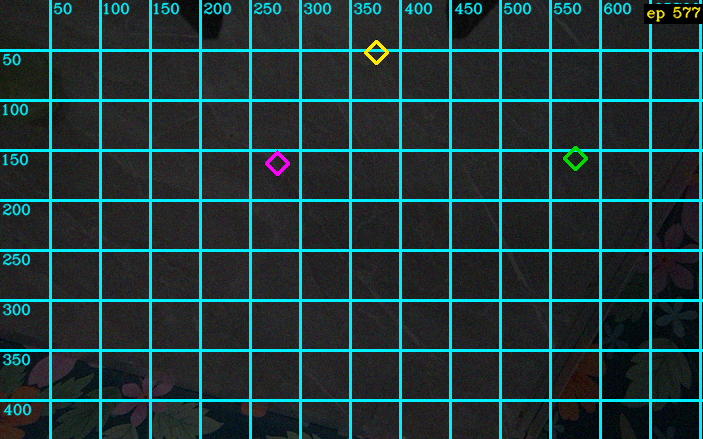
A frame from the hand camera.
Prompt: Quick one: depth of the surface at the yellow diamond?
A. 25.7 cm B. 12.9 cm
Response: A

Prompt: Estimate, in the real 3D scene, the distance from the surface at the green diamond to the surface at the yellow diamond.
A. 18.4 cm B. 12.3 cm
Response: A

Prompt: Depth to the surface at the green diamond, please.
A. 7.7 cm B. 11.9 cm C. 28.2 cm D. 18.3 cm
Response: C

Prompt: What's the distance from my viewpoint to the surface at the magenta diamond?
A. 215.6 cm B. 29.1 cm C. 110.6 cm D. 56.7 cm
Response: B

